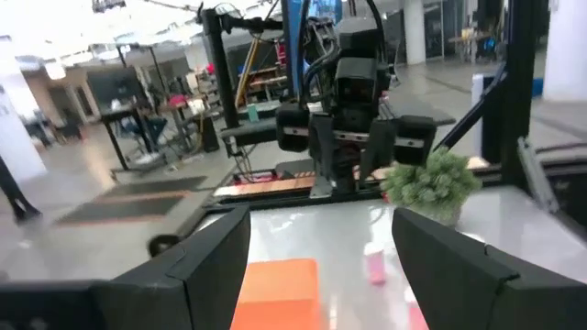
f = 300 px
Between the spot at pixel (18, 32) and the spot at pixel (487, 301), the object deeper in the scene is the spot at pixel (18, 32).
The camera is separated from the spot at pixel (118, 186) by 3.78 m.
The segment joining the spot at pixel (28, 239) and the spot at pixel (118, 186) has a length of 1.11 m.
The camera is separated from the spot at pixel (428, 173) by 0.49 m.
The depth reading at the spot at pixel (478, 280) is 0.06 m.
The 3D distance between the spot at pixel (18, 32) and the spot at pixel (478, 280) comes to 5.89 m.
